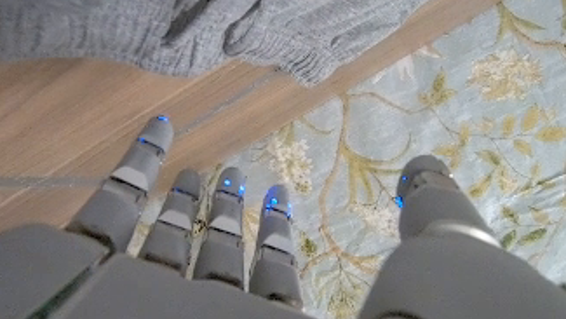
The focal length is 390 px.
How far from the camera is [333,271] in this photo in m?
0.63

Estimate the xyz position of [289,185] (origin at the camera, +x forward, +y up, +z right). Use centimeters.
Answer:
(64.6, -4.2, 0.9)

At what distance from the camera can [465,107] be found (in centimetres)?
60.5

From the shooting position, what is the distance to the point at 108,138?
32.5cm

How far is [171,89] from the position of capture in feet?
0.99

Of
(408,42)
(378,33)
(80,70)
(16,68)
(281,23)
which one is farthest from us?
(408,42)

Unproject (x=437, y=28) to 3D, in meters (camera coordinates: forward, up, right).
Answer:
(0.559, 0.163, 0.209)

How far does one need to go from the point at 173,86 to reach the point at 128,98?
36 millimetres

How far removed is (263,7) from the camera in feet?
0.72

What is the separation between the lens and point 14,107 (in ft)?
0.71

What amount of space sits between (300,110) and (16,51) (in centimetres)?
46.4

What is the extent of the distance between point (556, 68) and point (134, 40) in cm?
60.8

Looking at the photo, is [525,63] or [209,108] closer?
[209,108]

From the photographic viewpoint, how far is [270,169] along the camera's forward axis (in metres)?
0.65

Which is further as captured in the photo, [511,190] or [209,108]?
[511,190]

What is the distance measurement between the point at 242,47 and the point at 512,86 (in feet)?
1.68

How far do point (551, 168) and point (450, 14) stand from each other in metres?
0.25

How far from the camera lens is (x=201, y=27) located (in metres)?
0.20

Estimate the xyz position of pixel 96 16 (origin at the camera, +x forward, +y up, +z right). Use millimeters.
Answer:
(171, 58, -83)

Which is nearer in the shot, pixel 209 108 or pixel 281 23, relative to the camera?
pixel 281 23

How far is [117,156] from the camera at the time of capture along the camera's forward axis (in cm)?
37.5

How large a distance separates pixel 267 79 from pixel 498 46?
0.40 metres

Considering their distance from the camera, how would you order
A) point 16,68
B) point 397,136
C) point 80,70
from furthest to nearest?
point 397,136 > point 80,70 > point 16,68
